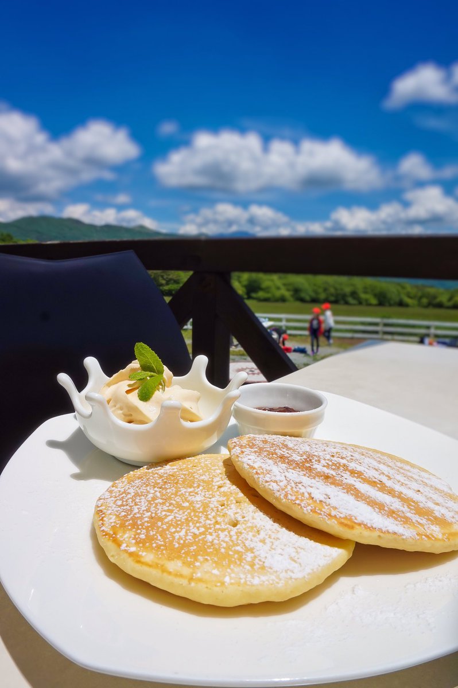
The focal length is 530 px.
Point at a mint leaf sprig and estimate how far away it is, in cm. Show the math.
Position in the image: (147, 372)
Edges: (145, 344), (148, 399)
Span in pixels = sqrt((148 - 145)^2 + (399 - 344)^2) = 55 px
Actual span: about 3.7 cm
Depth = focal length * actual span / span in pixels = 530 * 3.7 / 55 = 35.7 cm
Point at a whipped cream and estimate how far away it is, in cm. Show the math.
Position in the image: (151, 407)
Edges: (100, 392), (197, 405)
Span in pixels = sqrt((197 - 100)^2 + (405 - 392)^2) = 98 px
Actual span: about 6.4 cm
Depth = focal length * actual span / span in pixels = 530 * 6.4 / 98 = 34.6 cm
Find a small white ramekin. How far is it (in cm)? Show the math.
Position in the image: (279, 419)
Edges: (233, 409), (324, 410)
Span in pixels = sqrt((324 - 233)^2 + (410 - 409)^2) = 91 px
Actual span: about 6.4 cm
Depth = focal length * actual span / span in pixels = 530 * 6.4 / 91 = 37.3 cm
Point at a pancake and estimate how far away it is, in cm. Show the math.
Position in the image: (211, 534)
Edges: (96, 503), (335, 570)
Span in pixels = sqrt((335 - 96)^2 + (570 - 503)^2) = 248 px
Actual span: about 10.8 cm
Depth = focal length * actual span / span in pixels = 530 * 10.8 / 248 = 23.1 cm
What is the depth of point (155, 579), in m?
0.213
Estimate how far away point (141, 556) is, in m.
0.220
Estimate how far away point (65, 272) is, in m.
0.499
